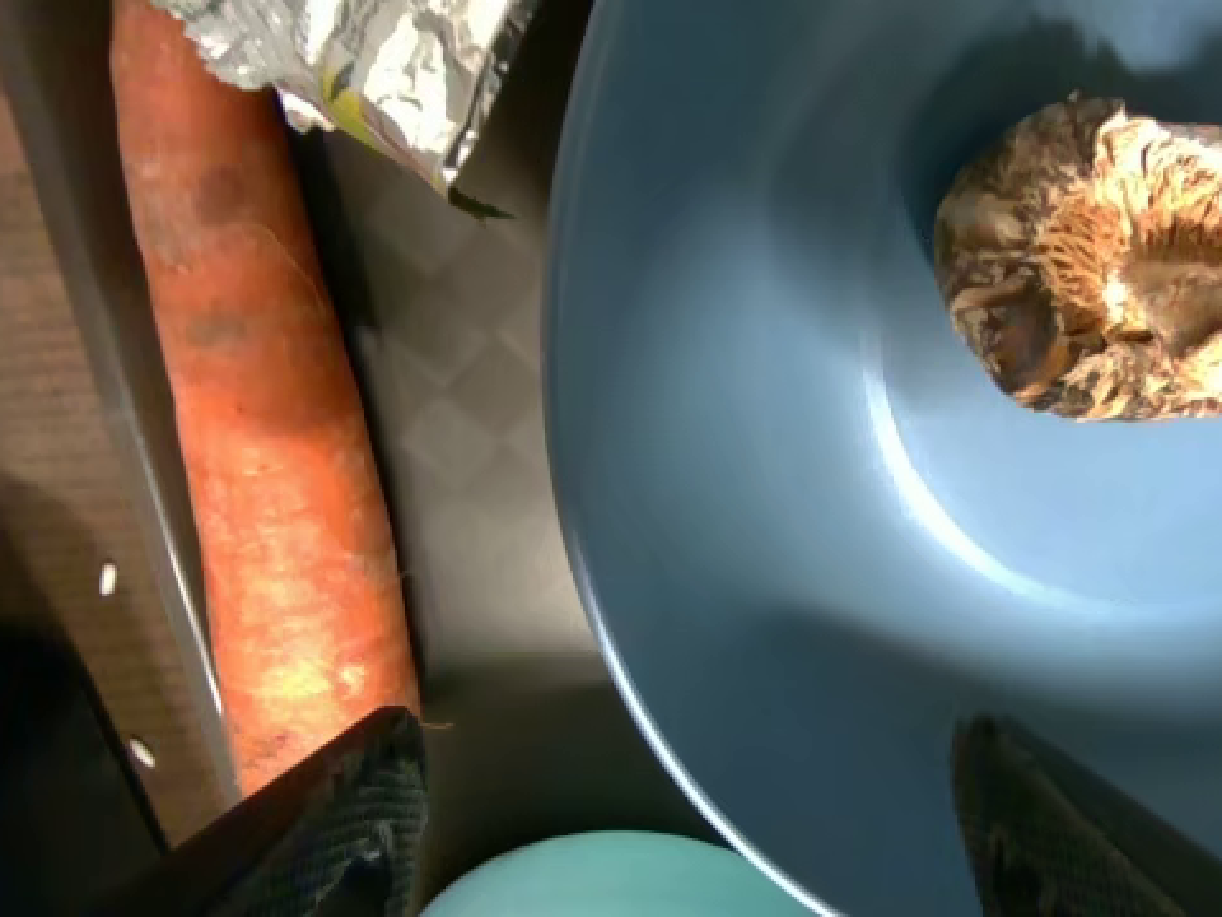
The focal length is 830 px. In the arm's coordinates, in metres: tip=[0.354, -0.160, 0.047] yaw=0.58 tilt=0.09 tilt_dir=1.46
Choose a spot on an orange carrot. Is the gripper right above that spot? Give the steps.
Orange carrot: at (301, 587)
Where the gripper would land: (685, 706)
Gap right in the picture ≈ -0.056 m
Gap up in the picture ≈ 0.004 m
Picture right, in the arm's axes = (cos(yaw), sin(yaw)) = (cos(0.58), sin(0.58)) = (0.836, 0.548)
Picture up, in the arm's axes = (-sin(yaw), cos(yaw)) = (-0.548, 0.836)
Move = gap right × picture right + gap up × picture up = -0.056 × (0.836, 0.548) + 0.004 × (-0.548, 0.836) = (-0.049, -0.027) m
Target = tip + move = (0.354, -0.160) + (-0.049, -0.027) = (0.305, -0.187) m
Length of the move = √((-0.049)² + (-0.027)²) = 0.056 m
Lined up (within 0.02 m)? 0.056 ≥ 0.02, so no
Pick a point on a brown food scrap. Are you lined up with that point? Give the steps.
Brown food scrap: at (1185, 266)
Where the gripper would land: (685, 706)
Gap right in the picture ≈ 0.064 m
Gap up in the picture ≈ 0.052 m
Picture right, in the arm's axes = (cos(yaw), sin(yaw)) = (cos(0.58), sin(0.58)) = (0.836, 0.548)
Picture up, in the arm's axes = (-sin(yaw), cos(yaw)) = (-0.548, 0.836)
Move = gap right × picture right + gap up × picture up = 0.064 × (0.836, 0.548) + 0.052 × (-0.548, 0.836) = (0.025, 0.079) m
Target = tip + move = (0.354, -0.160) + (0.025, 0.079) = (0.379, -0.081) m
Length of the move = √(0.025² + 0.079²) = 0.083 m
Lined up (within 0.02 m)? 0.083 ≥ 0.02, so no
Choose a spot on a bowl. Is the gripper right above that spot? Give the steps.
Bowl: at (884, 556)
Where the gripper would land: (685, 706)
Gap right in the picture ≈ 0.037 m
Gap up in the picture ≈ -0.004 m
Picture right, in the arm's axes = (cos(yaw), sin(yaw)) = (cos(0.58), sin(0.58)) = (0.836, 0.548)
Picture up, in the arm's axes = (-sin(yaw), cos(yaw)) = (-0.548, 0.836)
Move = gap right × picture right + gap up × picture up = 0.037 × (0.836, 0.548) + (-0.004) × (-0.548, 0.836) = (0.033, 0.017) m
Target = tip + move = (0.354, -0.160) + (0.033, 0.017) = (0.387, -0.143) m
Length of the move = √(0.033² + 0.017²) = 0.037 m
Lined up (within 0.02 m)? 0.037 ≥ 0.02, so no
